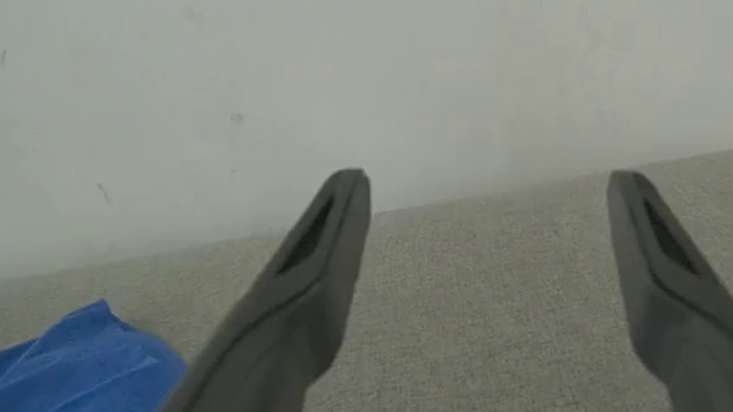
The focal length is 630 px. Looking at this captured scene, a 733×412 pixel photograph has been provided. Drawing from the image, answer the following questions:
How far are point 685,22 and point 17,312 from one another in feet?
1.681

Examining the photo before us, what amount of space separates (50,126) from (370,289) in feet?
1.083

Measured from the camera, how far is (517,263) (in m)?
0.352

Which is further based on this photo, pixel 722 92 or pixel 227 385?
pixel 722 92

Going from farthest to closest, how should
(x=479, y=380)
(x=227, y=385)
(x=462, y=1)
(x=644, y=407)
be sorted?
(x=462, y=1) > (x=479, y=380) > (x=644, y=407) > (x=227, y=385)

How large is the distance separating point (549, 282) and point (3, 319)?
0.320 metres

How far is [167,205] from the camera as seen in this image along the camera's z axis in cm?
58.3

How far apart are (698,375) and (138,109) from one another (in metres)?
0.521

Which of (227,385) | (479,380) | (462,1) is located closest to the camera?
(227,385)

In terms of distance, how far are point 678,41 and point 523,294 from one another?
29.7 centimetres

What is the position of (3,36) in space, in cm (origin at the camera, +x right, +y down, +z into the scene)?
(-26.6, -12.7, 50.2)

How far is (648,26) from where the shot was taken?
47.1 cm

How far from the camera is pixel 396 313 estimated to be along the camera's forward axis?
33.5 centimetres

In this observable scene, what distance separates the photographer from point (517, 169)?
55.3cm

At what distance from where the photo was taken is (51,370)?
316 mm

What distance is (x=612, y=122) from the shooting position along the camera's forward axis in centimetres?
52.4

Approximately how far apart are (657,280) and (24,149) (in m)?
0.572

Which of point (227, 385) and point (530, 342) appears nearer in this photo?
point (227, 385)

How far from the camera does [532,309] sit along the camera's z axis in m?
0.313

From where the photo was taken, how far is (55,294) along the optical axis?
1.445 feet

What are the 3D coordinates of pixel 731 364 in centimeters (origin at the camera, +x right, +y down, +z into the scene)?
(4.1, 1.8, 6.7)

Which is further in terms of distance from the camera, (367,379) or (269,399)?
(367,379)

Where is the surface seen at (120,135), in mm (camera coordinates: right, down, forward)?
(-195, -59, 547)
